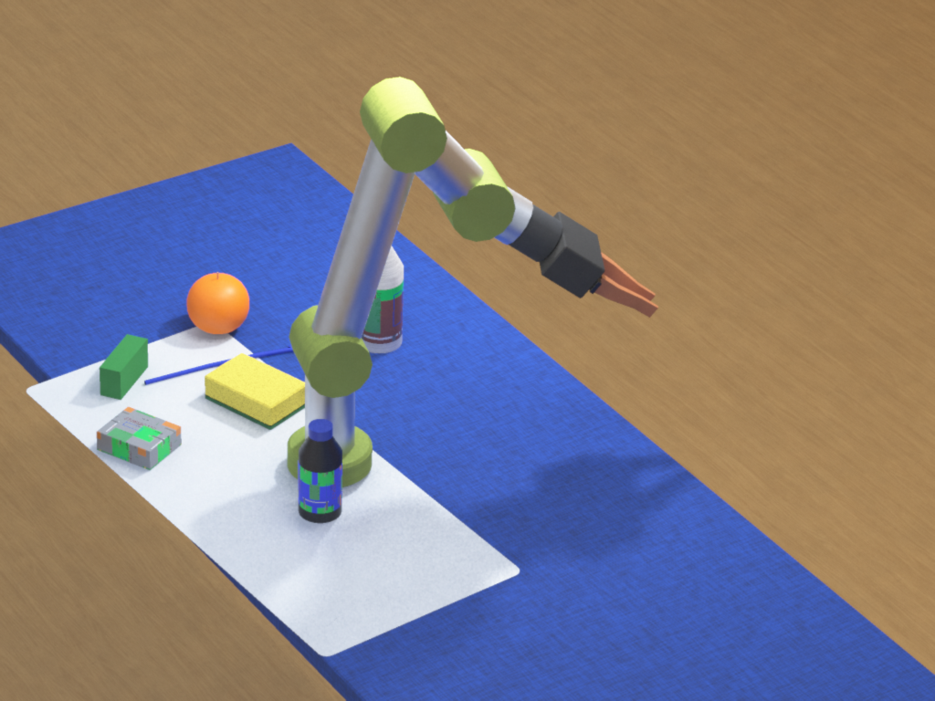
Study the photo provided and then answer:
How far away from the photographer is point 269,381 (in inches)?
166.60

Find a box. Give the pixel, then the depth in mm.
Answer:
(139, 438), 4125 mm

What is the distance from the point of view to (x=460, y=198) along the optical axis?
3.998 meters

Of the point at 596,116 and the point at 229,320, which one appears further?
the point at 596,116

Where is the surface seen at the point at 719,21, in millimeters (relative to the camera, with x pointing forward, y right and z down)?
(7046, 541, -707)

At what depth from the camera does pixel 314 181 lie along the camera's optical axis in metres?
4.737

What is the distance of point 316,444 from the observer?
13.078ft

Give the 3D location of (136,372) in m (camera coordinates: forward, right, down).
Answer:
(4.280, -0.432, 0.029)

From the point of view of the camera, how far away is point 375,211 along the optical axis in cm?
392.1

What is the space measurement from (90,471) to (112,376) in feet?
4.492

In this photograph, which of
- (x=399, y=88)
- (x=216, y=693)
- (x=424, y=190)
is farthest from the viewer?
(x=424, y=190)

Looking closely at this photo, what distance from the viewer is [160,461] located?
4.133 m

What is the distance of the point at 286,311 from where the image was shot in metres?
4.441

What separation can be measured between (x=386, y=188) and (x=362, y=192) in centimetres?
3.4

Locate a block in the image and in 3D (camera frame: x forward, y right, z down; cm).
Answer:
(123,367), at (423.4, -44.4, 2.2)

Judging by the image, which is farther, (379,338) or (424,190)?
(424,190)

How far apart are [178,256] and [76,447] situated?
115.6 cm

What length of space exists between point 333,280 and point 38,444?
5.834 ft

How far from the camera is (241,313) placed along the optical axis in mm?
4358
